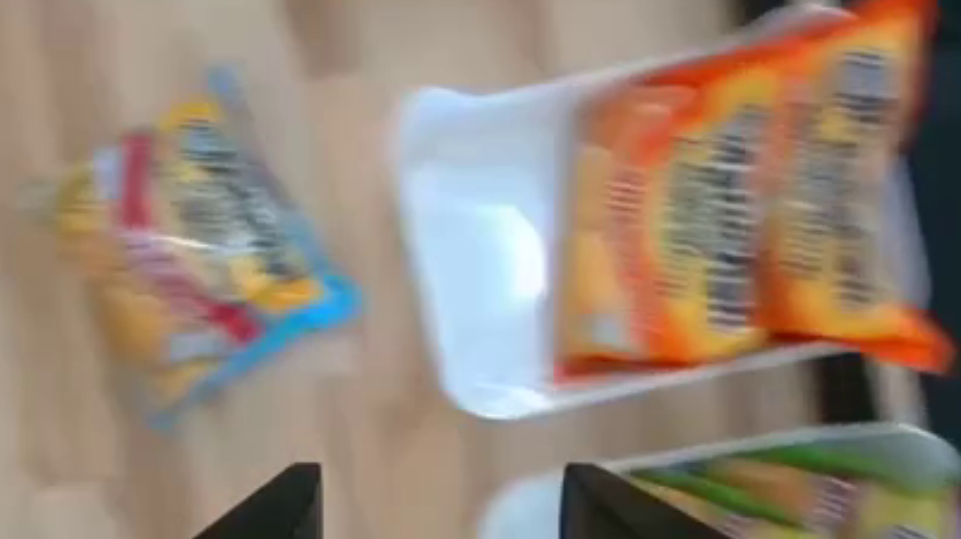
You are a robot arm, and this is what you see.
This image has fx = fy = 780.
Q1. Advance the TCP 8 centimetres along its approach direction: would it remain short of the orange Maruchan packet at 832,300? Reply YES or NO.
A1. YES

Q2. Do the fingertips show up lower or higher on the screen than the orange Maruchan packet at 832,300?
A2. Lower

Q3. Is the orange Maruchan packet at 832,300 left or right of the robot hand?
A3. Right

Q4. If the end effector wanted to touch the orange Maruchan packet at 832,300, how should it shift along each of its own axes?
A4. Right: 16.9 centimetres, down: 2.5 centimetres, forward: 19.2 centimetres

